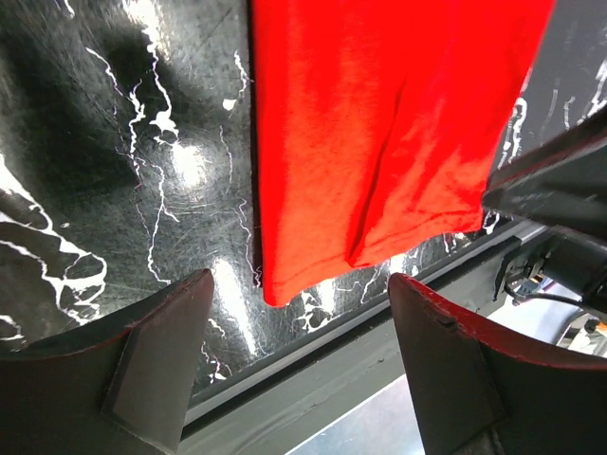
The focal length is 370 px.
(1) how far is the red cloth at pixel (386, 97) in front of gripper along the direction its pointing
A) 16.5 centimetres
B) 11.5 centimetres
Solution: B) 11.5 centimetres
(2) What's the left-right separation from the fingertips to the red cloth at pixel (386, 97)?
A) left 4.8 centimetres
B) right 4.8 centimetres
Solution: B) right 4.8 centimetres
